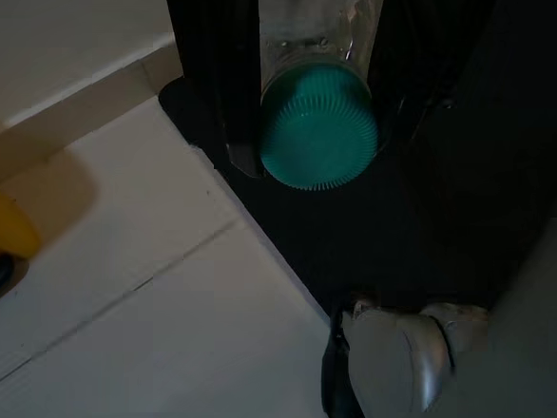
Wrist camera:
closer to camera (the point at (46, 97) vs the green cap at pixel (319, 125)) ... The green cap at pixel (319, 125).
the point at (327, 281) distance from lens ... 0.583m.
the green cap at pixel (319, 125) / the point at (351, 136) distance ... 0.008m.
camera range to the point at (150, 243) ... 0.598m.
viewer distance to the point at (51, 272) ... 0.570m.
measured depth of the point at (280, 291) ... 0.572m.
